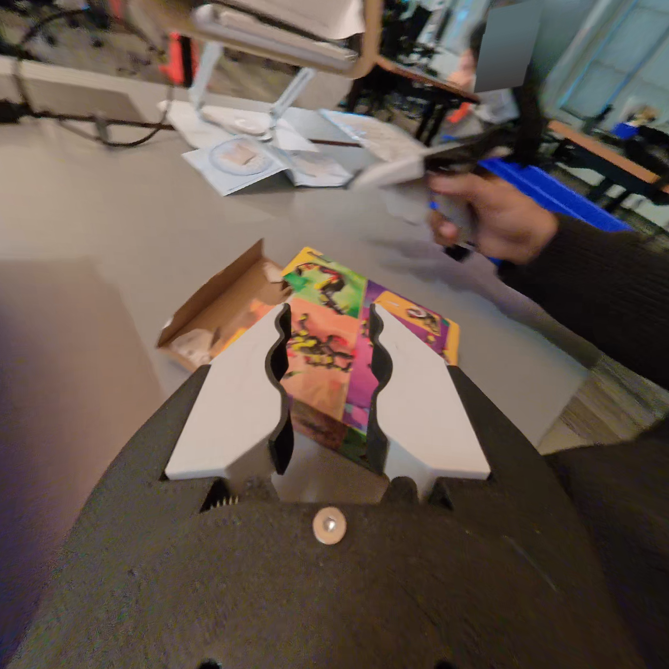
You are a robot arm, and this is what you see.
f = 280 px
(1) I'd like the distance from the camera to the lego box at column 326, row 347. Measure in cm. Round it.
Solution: 19
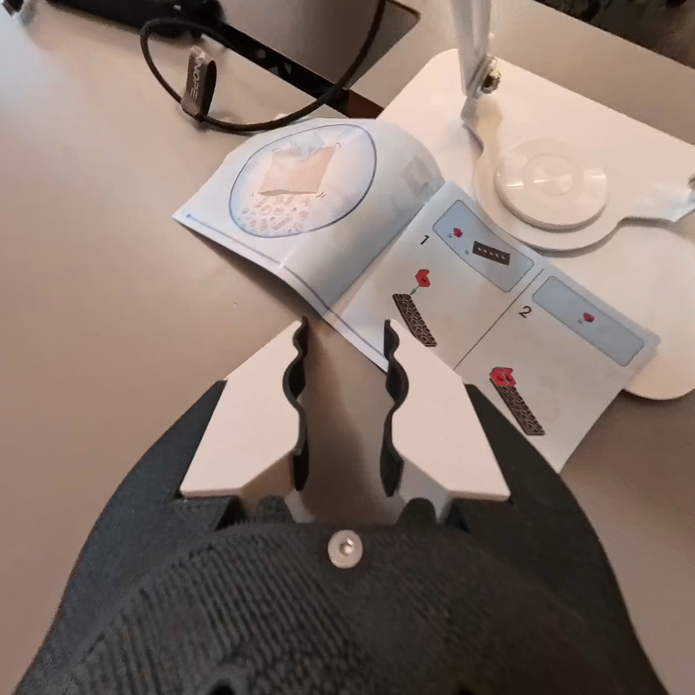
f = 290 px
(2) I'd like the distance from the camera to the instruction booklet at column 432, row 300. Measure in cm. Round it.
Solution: 16
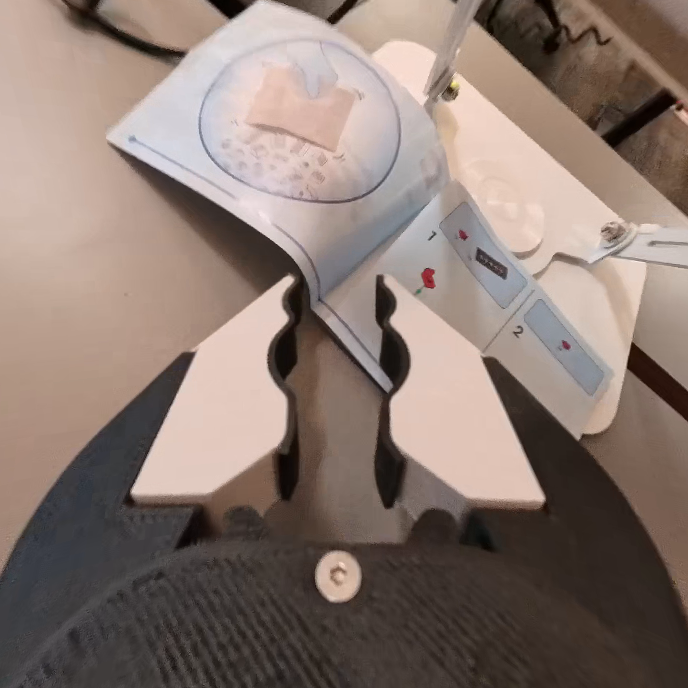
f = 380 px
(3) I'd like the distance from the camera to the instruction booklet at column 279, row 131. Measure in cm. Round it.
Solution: 15
